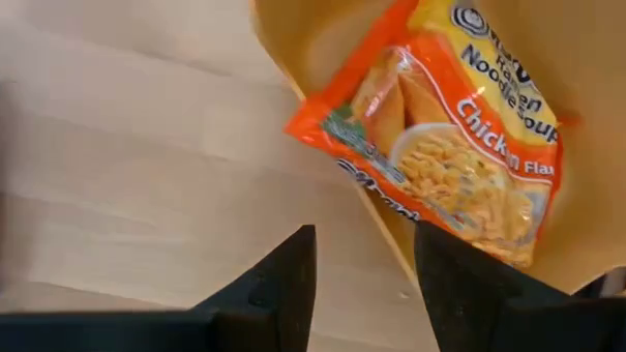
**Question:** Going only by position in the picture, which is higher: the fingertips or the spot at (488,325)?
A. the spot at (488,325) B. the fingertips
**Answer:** B.

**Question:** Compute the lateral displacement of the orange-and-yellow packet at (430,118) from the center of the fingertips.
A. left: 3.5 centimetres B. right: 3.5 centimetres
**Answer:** B.

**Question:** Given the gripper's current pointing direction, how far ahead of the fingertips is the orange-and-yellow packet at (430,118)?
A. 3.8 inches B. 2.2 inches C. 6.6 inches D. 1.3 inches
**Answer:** B.

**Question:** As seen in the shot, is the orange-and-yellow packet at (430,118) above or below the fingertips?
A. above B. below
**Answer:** A.

